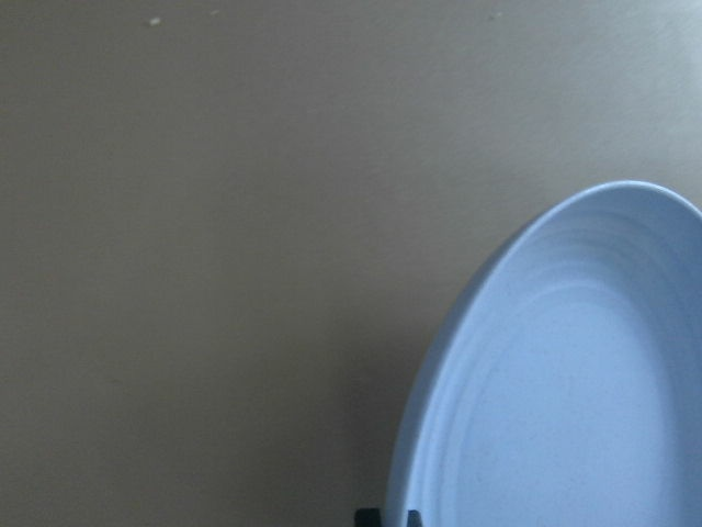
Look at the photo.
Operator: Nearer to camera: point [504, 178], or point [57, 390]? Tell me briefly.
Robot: Point [504, 178] and point [57, 390] differ in depth, and the closer of them is point [57, 390].
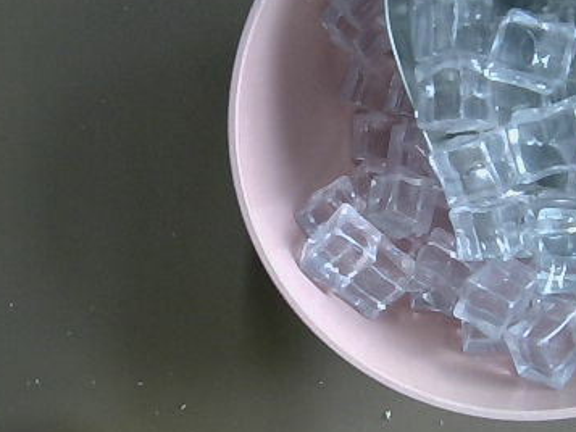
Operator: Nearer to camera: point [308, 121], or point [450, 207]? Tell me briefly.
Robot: Point [308, 121] and point [450, 207] differ in depth, and the closer of them is point [450, 207].
